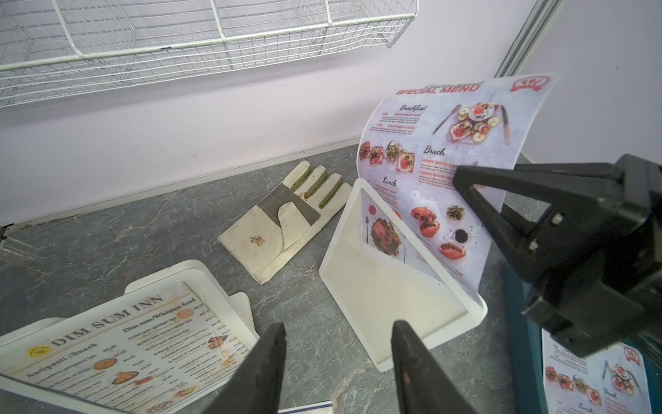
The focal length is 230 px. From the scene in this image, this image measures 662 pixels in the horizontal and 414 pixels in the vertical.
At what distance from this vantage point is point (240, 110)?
0.465m

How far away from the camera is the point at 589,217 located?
0.115 meters

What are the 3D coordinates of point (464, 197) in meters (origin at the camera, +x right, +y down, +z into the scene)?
(0.092, -0.004, 0.163)

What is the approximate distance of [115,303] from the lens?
18.6cm

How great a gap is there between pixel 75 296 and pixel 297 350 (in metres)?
0.381

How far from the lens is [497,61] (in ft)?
2.007

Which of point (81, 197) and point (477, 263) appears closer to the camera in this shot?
point (477, 263)

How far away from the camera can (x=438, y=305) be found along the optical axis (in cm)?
22.4

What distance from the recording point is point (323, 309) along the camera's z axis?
0.384 metres

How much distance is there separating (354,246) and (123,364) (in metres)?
0.260

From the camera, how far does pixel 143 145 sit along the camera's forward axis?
1.466 ft

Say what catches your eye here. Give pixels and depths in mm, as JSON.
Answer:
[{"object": "upright white plastic menu holder", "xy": [394, 290], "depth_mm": 264}]

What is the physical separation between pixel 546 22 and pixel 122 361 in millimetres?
922

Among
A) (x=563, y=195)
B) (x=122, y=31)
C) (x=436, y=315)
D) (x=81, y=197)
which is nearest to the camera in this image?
(x=563, y=195)

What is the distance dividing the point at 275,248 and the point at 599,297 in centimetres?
40.2

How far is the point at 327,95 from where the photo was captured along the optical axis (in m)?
0.508

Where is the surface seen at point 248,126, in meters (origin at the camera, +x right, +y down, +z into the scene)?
(-0.182, -0.155, 0.494)

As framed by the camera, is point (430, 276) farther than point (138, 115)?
No
